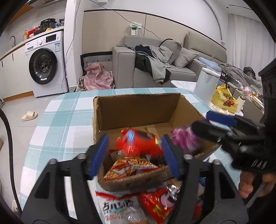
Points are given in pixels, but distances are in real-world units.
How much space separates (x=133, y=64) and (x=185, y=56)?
109.5 cm

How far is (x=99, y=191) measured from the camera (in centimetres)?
17.4

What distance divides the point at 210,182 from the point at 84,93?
56.7 cm

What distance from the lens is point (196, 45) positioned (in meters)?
2.106

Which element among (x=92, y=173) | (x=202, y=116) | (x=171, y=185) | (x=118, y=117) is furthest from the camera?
(x=118, y=117)

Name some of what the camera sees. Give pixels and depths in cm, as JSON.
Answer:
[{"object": "open cardboard box", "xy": [138, 110], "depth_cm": 29.5}, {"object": "red cookie packet", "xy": [140, 143], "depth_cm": 18.2}]

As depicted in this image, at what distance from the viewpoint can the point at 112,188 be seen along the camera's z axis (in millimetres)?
133

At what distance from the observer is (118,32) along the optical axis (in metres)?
1.725

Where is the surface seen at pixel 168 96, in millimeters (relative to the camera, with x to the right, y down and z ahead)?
(92, -33, 285)

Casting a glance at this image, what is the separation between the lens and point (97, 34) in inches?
64.21

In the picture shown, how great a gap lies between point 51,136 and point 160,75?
4.692 ft

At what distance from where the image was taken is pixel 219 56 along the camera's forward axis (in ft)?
8.118

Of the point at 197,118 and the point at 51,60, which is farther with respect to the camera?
the point at 51,60

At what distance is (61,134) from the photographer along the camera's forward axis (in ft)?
0.921

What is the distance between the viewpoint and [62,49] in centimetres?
112.9

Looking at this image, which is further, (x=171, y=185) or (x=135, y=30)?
(x=135, y=30)

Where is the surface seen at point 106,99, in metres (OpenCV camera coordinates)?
(-0.069, -0.020, 0.246)

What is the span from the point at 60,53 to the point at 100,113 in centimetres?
156.2
